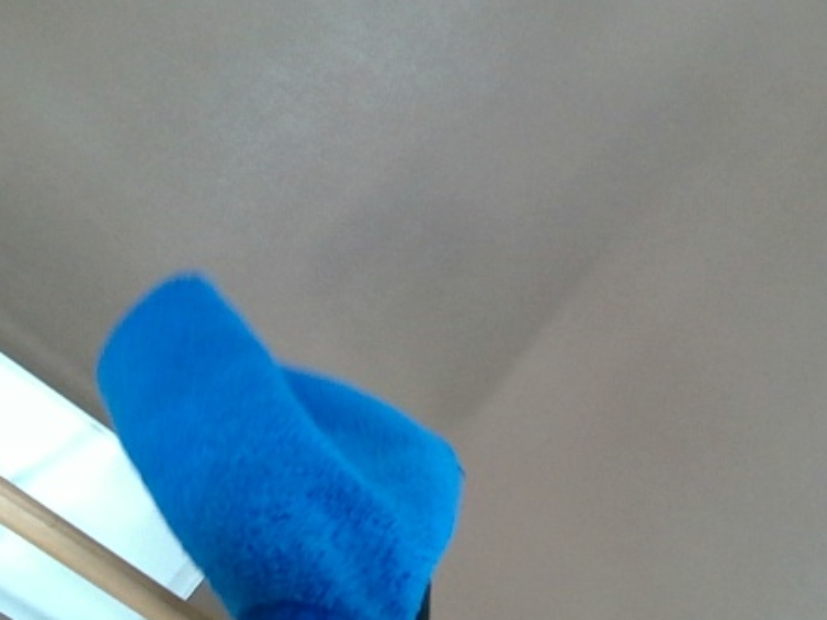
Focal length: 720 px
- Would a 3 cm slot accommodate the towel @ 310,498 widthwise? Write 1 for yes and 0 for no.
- 0
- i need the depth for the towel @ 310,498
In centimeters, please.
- about 12.8 cm
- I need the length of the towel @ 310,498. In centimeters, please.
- about 7.9 cm
